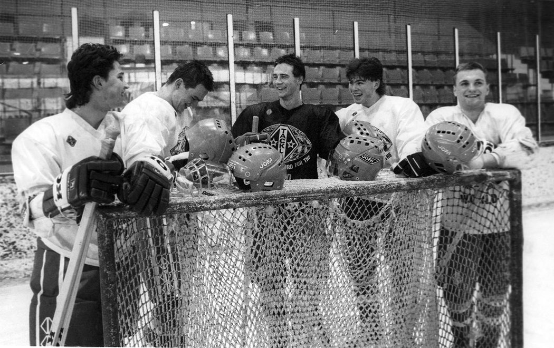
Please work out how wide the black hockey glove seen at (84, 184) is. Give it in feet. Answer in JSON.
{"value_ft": 0.5}
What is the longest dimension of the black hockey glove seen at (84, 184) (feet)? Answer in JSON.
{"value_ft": 1.1}
